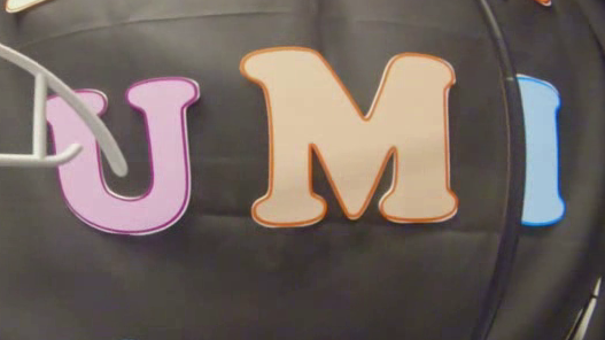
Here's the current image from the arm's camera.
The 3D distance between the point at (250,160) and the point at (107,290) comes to 38 cm.
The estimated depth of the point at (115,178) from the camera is 58 cm.
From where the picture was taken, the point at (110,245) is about 58 cm away.
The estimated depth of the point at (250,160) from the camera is 59 cm.
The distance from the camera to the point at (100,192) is 58 cm.
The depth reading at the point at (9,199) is 55 cm.
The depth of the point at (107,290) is 57 cm.
